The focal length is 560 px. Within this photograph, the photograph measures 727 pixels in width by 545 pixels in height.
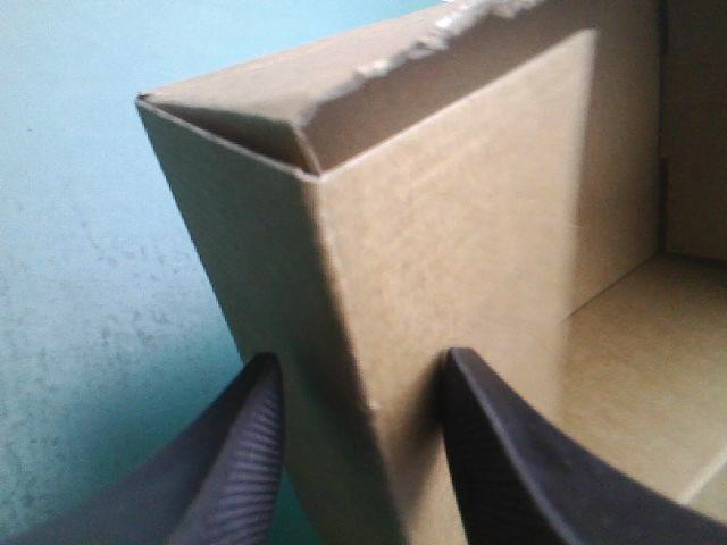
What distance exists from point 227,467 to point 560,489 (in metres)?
0.043

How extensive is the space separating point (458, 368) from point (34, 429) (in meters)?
0.269

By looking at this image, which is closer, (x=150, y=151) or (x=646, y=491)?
(x=646, y=491)

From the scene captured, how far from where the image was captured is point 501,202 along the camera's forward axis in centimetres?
12.4

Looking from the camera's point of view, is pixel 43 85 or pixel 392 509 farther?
pixel 43 85

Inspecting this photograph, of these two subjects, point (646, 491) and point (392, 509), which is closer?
point (646, 491)

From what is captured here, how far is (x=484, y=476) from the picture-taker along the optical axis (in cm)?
8.9

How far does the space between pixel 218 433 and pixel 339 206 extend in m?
0.038

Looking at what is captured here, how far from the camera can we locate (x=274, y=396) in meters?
0.105

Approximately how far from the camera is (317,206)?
84 millimetres

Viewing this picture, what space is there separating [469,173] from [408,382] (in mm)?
43

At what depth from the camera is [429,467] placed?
127 mm

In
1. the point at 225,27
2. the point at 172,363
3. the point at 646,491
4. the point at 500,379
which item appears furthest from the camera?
the point at 225,27

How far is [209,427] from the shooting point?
8.6cm

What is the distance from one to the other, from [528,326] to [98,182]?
0.305 m

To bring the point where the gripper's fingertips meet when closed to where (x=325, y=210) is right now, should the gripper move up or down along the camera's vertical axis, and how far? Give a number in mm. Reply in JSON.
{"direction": "up", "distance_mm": 37}

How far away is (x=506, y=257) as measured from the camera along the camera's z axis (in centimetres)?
13.2

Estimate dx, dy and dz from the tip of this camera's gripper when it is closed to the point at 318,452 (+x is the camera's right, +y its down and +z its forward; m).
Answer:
(-0.013, 0.027, 0.039)

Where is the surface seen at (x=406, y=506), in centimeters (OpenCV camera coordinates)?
(1.0, 5.7, 12.4)

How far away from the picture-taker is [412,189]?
0.099 m

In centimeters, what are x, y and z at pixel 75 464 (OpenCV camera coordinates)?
(-14.5, 11.4, 29.2)

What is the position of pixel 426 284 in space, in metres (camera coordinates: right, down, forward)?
(0.013, 0.008, 0.109)

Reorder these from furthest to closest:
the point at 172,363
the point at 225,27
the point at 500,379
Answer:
the point at 225,27 → the point at 172,363 → the point at 500,379

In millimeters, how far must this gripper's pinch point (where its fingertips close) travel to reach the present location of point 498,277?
41

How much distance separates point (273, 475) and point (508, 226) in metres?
0.073

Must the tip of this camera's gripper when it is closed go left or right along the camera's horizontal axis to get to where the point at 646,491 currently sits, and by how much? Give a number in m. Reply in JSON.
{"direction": "right", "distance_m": 0.033}

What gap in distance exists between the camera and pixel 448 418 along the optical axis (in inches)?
4.43
